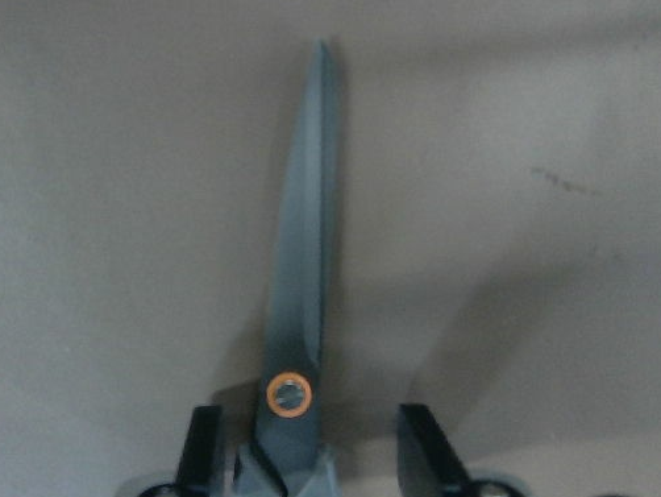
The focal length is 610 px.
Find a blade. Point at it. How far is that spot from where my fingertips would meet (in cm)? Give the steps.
Where the fingertips would meet: at (308, 442), depth ≈ 16.0 cm
Blade: at (289, 442), depth ≈ 14.5 cm
Ahead = object depth - fingertip depth = 14.5 - 16.0 = -1.5 cm
Right of the fingertips ≈ -0.6 cm
Down from the fingertips ≈ -0.6 cm
Straight-line distance = sqrt(ahead^2 + right^2 + down^2) = sqrt((-1.5)^2 + (-0.6)^2 + (-0.6)^2) = 1.7 cm
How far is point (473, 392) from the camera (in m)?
0.15
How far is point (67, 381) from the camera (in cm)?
15.5
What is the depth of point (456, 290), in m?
0.15
